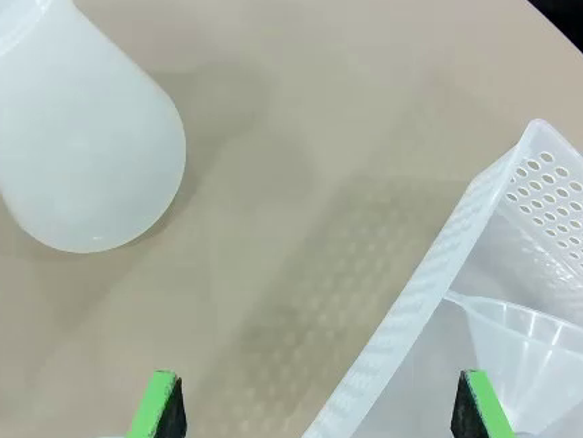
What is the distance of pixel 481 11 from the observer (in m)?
0.318

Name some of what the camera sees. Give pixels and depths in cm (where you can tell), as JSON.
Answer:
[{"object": "flask", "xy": [49, 117], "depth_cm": 14.1}, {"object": "clear funnel", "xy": [533, 351]}]

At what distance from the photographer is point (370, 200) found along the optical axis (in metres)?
0.278

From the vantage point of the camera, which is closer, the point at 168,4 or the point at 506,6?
the point at 168,4

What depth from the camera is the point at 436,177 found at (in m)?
0.287

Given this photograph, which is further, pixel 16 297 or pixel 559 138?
pixel 16 297

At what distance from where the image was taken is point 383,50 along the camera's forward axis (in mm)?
298

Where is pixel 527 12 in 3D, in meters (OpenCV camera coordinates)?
(0.182, -0.164, 0.328)

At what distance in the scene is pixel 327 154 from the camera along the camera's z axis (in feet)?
0.916

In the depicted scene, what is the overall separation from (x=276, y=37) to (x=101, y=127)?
0.510 feet

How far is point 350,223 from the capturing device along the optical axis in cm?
27.4

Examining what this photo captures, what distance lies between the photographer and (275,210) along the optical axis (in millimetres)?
269

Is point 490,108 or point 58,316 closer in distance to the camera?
point 58,316

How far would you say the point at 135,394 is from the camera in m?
0.240

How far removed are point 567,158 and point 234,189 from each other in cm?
17.9

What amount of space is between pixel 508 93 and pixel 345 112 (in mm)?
122

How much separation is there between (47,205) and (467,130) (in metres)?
0.247

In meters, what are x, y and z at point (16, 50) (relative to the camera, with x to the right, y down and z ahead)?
(-0.070, -0.043, 0.105)
